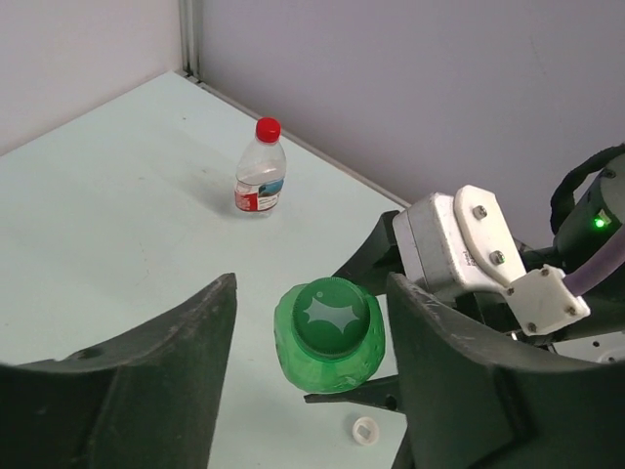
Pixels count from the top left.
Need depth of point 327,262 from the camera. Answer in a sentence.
The camera is separated from point 327,262 by 0.593 m.

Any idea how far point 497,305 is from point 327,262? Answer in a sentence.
The vector from point 497,305 to point 327,262 has a length of 0.457 m.

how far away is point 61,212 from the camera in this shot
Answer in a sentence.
The distance between the lens and point 61,212 is 0.539 m.

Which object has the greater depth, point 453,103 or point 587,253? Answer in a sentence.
Of point 453,103 and point 587,253, the more distant from the viewpoint is point 453,103.

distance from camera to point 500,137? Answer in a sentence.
The z-distance from the camera to point 500,137 is 0.606 m.

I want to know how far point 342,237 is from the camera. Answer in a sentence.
Along the camera's viewing axis, point 342,237 is 0.627 m out.

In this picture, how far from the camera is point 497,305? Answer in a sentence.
Seen from the camera, point 497,305 lies at a depth of 0.139 m.

